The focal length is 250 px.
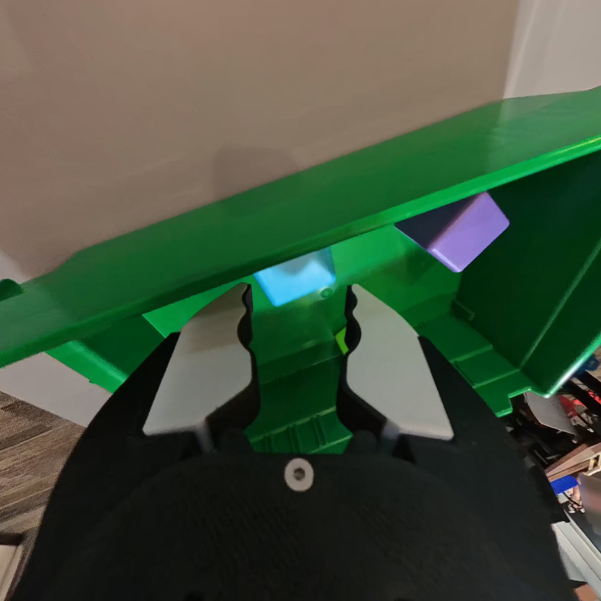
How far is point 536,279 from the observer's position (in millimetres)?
175

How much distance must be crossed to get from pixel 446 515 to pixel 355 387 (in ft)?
0.108

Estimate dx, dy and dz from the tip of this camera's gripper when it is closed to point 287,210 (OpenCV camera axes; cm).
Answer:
(-0.4, -2.5, -5.6)

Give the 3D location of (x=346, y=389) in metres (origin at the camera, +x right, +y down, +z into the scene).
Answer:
(0.013, 0.026, 0.073)

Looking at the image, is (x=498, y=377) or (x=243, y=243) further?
(x=498, y=377)

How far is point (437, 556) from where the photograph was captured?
0.134ft

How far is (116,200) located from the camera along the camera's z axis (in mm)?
133

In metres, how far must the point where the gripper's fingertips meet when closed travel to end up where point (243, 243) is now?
0.074

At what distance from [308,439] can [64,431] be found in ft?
5.603

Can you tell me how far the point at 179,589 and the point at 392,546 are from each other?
3.4cm

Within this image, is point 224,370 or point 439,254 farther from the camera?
point 439,254

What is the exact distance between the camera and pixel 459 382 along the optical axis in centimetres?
7.6

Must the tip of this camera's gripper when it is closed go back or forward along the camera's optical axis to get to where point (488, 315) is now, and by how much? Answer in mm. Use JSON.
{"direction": "forward", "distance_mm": 82}

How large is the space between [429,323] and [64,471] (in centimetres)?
28.6

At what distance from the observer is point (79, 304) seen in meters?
0.072

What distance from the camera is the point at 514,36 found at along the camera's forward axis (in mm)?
133

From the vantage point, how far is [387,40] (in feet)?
0.399

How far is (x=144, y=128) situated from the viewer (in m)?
0.119

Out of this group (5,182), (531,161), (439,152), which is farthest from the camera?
(5,182)

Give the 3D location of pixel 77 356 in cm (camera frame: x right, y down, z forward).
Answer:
(-11.2, 2.8, 12.7)

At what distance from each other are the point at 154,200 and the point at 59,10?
6.9 centimetres

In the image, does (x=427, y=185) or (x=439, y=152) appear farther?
(x=439, y=152)

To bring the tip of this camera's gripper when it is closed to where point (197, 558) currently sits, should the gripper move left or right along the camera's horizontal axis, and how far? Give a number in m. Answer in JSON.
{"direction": "left", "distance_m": 0.016}

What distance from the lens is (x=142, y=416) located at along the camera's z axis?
64 millimetres

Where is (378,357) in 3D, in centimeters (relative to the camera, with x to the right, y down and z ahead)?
(2.6, 1.9, 8.4)

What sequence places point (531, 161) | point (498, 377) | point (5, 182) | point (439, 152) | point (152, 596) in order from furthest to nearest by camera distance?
1. point (498, 377)
2. point (5, 182)
3. point (439, 152)
4. point (531, 161)
5. point (152, 596)

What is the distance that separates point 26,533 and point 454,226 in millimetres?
3379
